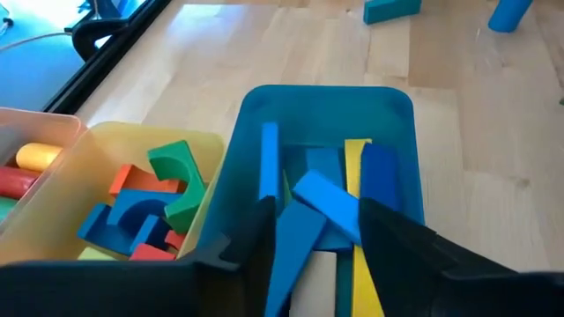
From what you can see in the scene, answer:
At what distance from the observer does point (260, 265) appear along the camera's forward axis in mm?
76

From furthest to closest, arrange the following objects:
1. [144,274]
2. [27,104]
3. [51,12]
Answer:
1. [51,12]
2. [27,104]
3. [144,274]

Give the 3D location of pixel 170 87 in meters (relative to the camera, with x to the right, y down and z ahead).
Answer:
(-0.141, -0.092, 0.352)

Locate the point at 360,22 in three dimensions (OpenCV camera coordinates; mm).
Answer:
(101, -186, 378)

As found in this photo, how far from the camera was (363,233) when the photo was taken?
3.85 inches

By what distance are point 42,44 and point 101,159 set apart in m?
2.802

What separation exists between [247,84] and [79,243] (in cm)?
22.5

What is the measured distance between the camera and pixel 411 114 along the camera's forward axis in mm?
198

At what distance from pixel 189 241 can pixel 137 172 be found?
12.0 centimetres

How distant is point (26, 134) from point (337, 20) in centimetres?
38.2

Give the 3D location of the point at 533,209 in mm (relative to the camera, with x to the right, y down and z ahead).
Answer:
(190, 36, 215)

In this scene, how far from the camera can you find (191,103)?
33.0 cm

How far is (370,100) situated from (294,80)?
0.130 m

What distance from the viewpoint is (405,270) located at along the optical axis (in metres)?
0.071

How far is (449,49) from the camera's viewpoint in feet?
1.072

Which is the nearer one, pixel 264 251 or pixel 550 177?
pixel 264 251

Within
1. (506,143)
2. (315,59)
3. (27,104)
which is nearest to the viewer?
(506,143)

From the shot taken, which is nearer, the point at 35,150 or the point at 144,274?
the point at 144,274

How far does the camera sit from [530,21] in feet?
1.104

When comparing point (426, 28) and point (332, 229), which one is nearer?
point (332, 229)

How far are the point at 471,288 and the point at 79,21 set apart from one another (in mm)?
3138

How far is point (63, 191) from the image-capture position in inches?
8.47

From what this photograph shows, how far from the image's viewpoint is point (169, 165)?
215 millimetres
